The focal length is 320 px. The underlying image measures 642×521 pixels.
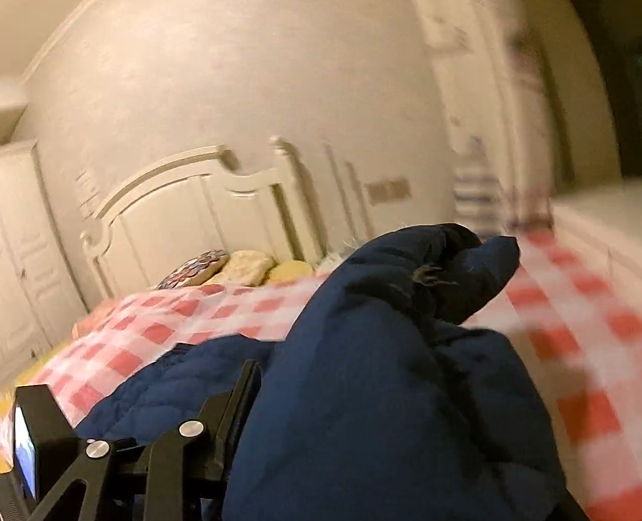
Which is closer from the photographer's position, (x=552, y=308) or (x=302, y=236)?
(x=552, y=308)

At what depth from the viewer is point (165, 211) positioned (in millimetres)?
1504

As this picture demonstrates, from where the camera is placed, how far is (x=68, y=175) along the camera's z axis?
1645mm

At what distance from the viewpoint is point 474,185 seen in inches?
36.09

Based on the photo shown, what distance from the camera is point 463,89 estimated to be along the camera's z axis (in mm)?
831

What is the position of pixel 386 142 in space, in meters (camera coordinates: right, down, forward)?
(0.271, -0.488, 1.229)

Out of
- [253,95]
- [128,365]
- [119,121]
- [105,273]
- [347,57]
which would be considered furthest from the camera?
[105,273]

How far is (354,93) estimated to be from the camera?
1.182m

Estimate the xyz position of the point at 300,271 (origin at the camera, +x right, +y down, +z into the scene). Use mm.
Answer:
(-82, 45, 1277)

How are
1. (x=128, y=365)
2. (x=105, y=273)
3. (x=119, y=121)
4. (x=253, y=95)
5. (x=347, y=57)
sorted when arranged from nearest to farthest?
(x=128, y=365) < (x=347, y=57) < (x=253, y=95) < (x=119, y=121) < (x=105, y=273)

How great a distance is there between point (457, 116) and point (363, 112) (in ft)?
1.441

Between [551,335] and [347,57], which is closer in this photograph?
[551,335]

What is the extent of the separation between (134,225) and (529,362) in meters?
1.851

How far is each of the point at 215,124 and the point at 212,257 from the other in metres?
0.636

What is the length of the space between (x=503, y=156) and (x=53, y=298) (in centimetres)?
267.8

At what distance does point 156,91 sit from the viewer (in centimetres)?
133.3

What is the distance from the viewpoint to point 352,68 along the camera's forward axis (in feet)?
3.748

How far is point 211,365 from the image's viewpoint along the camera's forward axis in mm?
351

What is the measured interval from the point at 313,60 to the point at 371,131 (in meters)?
0.399

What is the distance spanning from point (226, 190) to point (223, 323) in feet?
3.090

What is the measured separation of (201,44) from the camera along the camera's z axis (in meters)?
1.203

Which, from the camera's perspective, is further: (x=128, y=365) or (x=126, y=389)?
(x=128, y=365)

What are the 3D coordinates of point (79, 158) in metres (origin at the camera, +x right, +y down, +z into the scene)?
(-1.572, -0.727, 1.580)
